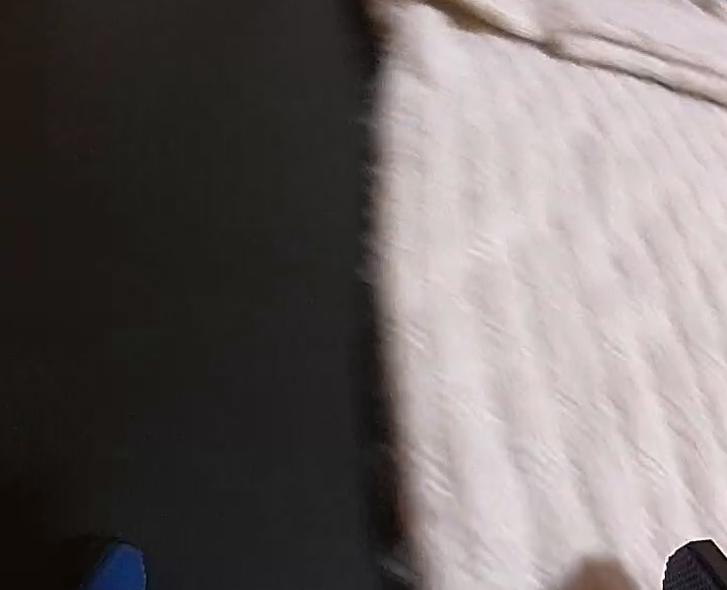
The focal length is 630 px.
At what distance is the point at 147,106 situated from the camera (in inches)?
9.29

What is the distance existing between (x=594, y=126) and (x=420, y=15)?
0.314 feet

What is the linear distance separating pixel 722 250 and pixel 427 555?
0.161 meters

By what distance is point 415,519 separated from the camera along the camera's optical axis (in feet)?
0.444

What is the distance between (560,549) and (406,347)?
0.066 m

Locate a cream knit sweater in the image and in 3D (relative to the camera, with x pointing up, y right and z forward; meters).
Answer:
(711, 306), at (-0.002, 0.115, 0.187)

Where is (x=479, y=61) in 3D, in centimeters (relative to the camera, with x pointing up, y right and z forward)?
(10.2, 4.9, 25.7)

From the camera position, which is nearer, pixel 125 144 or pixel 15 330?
pixel 15 330

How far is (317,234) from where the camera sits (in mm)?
200

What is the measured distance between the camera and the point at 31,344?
0.158 m

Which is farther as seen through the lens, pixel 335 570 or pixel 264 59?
pixel 264 59

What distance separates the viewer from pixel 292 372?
165 millimetres

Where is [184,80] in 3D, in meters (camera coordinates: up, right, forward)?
(0.092, -0.077, 0.251)

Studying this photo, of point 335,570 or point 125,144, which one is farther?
point 125,144

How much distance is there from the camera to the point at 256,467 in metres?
0.145

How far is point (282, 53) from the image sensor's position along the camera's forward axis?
27.6 cm

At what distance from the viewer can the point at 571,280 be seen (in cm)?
18.5
